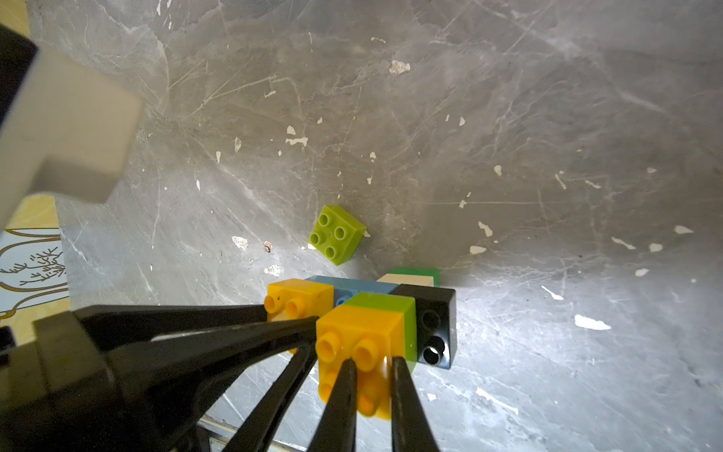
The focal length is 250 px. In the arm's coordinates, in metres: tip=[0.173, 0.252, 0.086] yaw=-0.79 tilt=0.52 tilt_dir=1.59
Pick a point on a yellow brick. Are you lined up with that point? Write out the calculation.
Yellow brick: at (357, 333)
Spot straight below the gripper: (372, 371)
Error right in the picture: about -0.001 m
Error up in the picture: about 0.018 m
Picture right, in the arm's axes = (cos(yaw), sin(yaw)) = (cos(-0.79), sin(-0.79)) = (0.704, -0.710)
Picture up, in the arm's axes = (-sin(yaw), cos(yaw)) = (0.710, 0.704)
Move = error right * picture right + error up * picture up = -0.001 * (0.704, -0.710) + 0.018 * (0.710, 0.704) = (0.012, 0.013) m
Goal = tip + move = (0.173, 0.252) + (0.012, 0.013) = (0.185, 0.265) m
Length of the move = sqrt(0.012^2 + 0.013^2) = 0.018 m
Lined up (within 0.02 m)? 0.018 < 0.02, so yes
